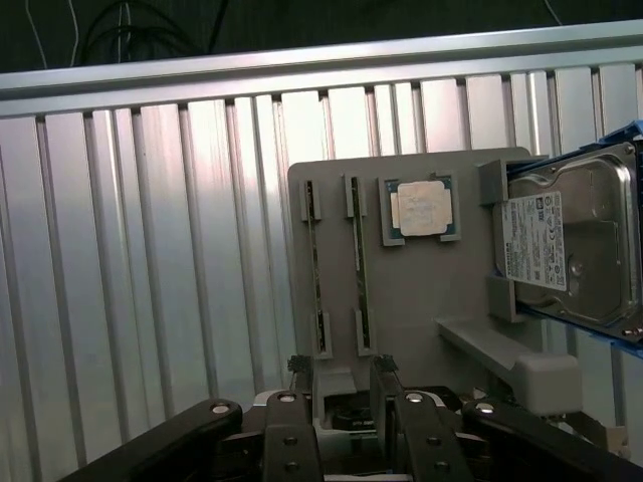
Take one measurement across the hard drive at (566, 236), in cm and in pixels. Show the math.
Real size ≈ 10.0 cm
Edges: (564, 157), (569, 321)
Apparent size = √((569 - 564)² + (321 - 157)²) = 164 px
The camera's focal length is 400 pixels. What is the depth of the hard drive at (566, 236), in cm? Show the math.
Distance = focal length · real size / apparent size = 400 · 10.0 / 164 = 24.4 cm
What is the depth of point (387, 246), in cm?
33.1
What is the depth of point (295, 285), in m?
0.335
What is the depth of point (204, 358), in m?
0.339
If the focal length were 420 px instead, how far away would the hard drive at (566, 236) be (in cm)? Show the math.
Distance = focal length · real size / apparent size = 420 · 10.0 / 164 = 25.6 cm
